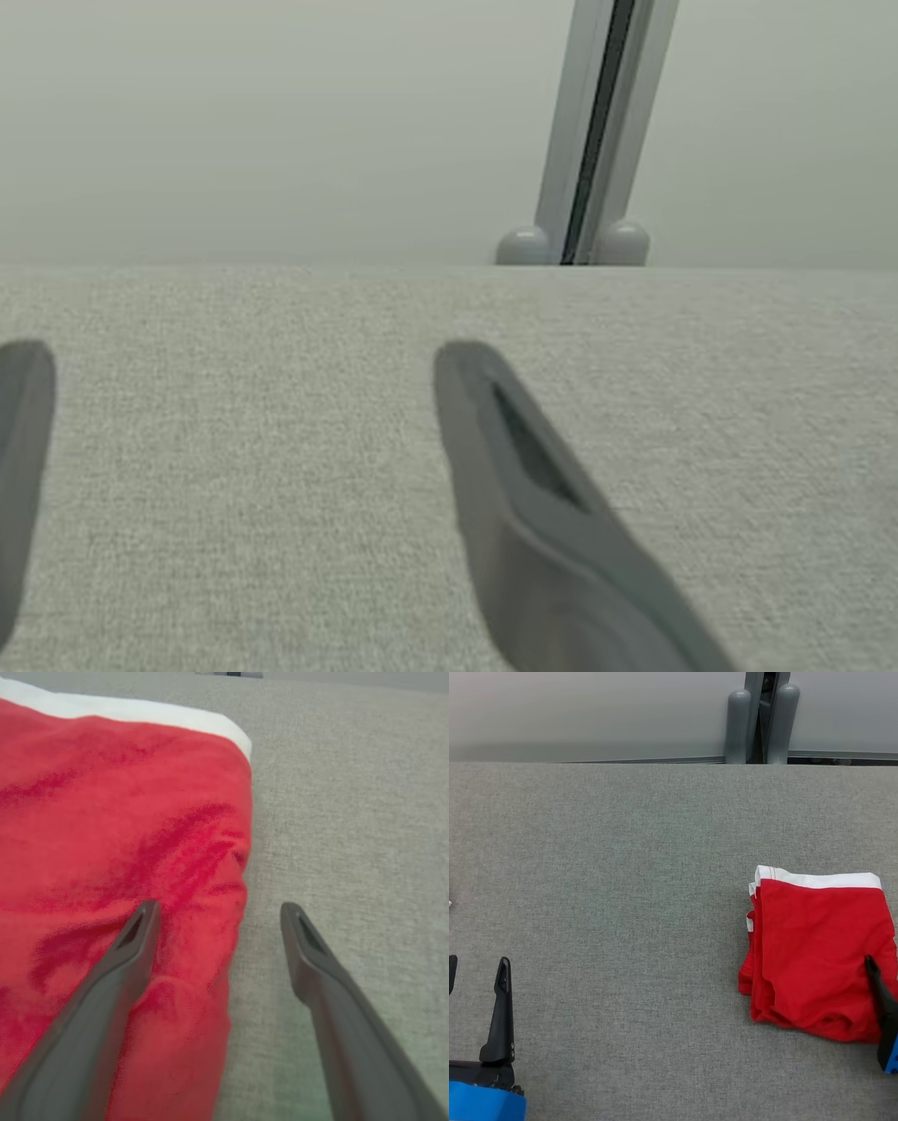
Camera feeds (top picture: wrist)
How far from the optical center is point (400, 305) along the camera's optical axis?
0.41 m

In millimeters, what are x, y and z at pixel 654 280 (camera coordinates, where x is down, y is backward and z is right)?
(-24, -460, 87)

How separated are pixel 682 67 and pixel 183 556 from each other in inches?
24.71

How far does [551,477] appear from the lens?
0.09 meters

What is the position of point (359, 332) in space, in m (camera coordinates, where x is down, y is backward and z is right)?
(-0.001, -0.380, -0.035)

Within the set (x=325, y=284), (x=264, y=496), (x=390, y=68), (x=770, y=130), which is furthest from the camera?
(x=770, y=130)

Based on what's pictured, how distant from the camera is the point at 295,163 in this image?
0.73 m

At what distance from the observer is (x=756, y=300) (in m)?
0.45

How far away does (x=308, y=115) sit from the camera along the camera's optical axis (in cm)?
71.0

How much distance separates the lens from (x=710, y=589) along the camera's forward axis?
27.4cm

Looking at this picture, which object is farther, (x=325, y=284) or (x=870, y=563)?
(x=325, y=284)

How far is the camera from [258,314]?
38.6 centimetres

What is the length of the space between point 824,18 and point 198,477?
0.66m

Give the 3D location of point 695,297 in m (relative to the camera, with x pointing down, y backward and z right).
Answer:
(-0.017, -0.445, 0.100)

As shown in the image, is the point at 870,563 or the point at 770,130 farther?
the point at 770,130

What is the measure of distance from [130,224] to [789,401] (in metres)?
0.51

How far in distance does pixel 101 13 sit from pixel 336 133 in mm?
184

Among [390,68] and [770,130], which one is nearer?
[390,68]

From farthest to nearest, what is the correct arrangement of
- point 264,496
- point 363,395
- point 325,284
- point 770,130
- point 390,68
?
point 770,130, point 390,68, point 325,284, point 363,395, point 264,496

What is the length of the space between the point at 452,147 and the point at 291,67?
0.446 ft

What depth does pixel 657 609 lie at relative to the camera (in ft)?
0.26

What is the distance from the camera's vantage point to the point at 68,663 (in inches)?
8.74

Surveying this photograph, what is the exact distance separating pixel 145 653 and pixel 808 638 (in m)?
0.16
